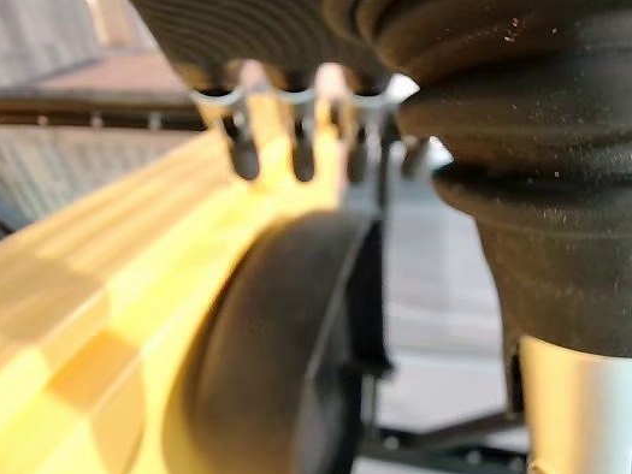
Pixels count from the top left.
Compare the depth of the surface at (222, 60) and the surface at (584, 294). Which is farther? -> the surface at (222, 60)
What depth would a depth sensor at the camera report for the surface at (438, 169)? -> 64 mm
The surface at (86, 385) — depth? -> 77 mm
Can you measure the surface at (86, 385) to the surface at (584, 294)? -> 93 mm
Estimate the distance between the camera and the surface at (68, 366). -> 79 mm
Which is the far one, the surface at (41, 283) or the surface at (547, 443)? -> the surface at (41, 283)
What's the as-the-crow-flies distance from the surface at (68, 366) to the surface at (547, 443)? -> 95 mm
